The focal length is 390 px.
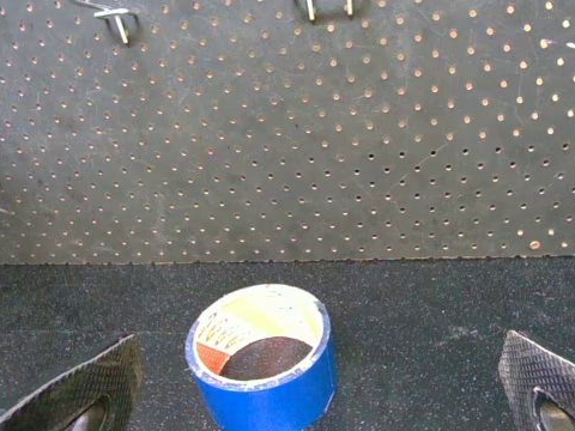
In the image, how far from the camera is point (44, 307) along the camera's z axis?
0.390m

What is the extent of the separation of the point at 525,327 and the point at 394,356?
99mm

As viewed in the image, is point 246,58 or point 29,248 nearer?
point 246,58

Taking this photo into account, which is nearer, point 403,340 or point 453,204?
point 403,340

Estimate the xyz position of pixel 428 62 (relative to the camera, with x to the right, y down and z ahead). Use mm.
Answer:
(106, -114, 285)

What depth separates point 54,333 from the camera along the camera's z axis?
1.164ft

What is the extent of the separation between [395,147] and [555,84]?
123mm

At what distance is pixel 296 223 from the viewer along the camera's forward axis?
369mm

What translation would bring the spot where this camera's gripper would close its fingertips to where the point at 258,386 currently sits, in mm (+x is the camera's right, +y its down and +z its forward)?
(-24, 61, 115)

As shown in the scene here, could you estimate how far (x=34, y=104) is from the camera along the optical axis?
0.375 m

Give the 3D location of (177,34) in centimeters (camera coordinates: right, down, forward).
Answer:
(-8.6, -14.3, 31.9)

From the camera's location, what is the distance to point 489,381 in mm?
240

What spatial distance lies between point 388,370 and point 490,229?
159mm

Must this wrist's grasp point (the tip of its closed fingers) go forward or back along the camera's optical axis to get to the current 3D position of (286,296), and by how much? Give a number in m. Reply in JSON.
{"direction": "forward", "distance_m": 0.178}

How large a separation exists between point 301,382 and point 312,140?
0.634 ft

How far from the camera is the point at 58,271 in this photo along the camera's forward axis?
17.50 inches

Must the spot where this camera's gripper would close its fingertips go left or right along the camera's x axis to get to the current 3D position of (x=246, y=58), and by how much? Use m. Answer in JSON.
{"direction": "left", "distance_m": 0.041}

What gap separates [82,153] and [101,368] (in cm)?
35.2

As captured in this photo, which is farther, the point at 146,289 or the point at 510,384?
the point at 146,289

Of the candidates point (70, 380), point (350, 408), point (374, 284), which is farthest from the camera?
point (374, 284)

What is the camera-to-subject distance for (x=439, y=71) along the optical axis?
286mm

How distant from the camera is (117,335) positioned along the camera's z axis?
33.9 centimetres

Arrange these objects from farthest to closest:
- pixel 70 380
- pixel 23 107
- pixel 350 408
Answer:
pixel 23 107, pixel 350 408, pixel 70 380

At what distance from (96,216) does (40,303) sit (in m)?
0.097

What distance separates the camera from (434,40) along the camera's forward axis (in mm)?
278

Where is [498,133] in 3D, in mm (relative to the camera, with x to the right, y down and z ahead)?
(166, -65, 294)

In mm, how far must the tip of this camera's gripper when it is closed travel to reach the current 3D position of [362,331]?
212
